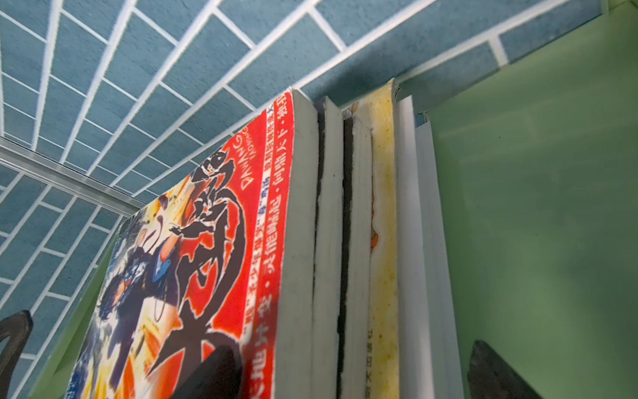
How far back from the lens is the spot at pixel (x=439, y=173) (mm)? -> About 179 mm.
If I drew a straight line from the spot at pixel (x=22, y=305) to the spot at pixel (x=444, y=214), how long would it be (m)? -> Roughly 0.718 m in a straight line.
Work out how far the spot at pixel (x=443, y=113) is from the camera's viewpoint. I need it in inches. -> Roughly 7.9 in from the viewpoint.
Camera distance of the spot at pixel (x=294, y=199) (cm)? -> That's 11.4 cm.
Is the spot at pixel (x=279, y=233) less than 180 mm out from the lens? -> Yep.
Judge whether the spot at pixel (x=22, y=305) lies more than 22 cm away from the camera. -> Yep.
